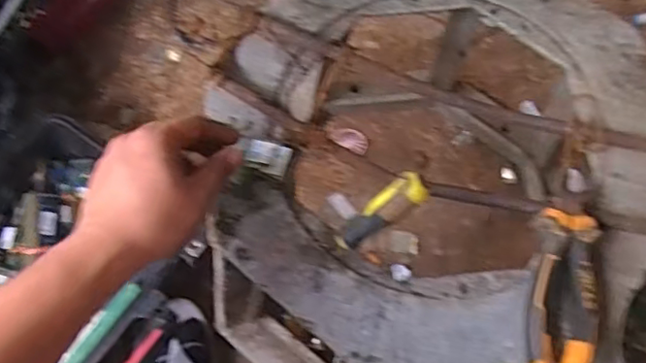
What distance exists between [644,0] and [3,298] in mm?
1056

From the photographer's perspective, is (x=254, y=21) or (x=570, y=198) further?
(x=254, y=21)

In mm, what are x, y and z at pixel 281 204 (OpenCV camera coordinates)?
(-34, 19, 483)

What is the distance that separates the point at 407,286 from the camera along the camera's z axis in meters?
0.462

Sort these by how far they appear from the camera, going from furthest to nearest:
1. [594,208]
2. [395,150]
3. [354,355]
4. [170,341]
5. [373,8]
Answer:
[395,150]
[170,341]
[373,8]
[594,208]
[354,355]

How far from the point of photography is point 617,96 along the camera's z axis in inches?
20.30

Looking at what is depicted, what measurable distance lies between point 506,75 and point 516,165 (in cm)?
16.9

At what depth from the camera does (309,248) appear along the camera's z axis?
1.544ft

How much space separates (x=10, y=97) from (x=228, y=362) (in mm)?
435

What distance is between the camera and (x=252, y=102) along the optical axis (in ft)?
1.650

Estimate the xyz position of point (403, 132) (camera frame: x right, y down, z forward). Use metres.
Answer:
(0.122, -0.074, 0.892)

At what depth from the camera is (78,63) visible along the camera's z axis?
3.023 ft

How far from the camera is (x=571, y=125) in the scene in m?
0.502

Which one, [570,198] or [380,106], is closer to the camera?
[570,198]

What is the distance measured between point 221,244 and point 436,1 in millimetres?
305

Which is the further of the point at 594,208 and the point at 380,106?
the point at 380,106

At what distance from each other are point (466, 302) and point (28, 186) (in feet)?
2.030

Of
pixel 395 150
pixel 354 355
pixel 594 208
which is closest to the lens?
pixel 354 355

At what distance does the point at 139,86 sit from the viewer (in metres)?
0.923

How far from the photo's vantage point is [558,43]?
21.42 inches

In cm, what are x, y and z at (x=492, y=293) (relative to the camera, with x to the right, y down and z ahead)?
(13.1, 8.6, 45.6)

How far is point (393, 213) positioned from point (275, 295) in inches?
4.38

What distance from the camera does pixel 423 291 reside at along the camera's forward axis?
0.461 metres
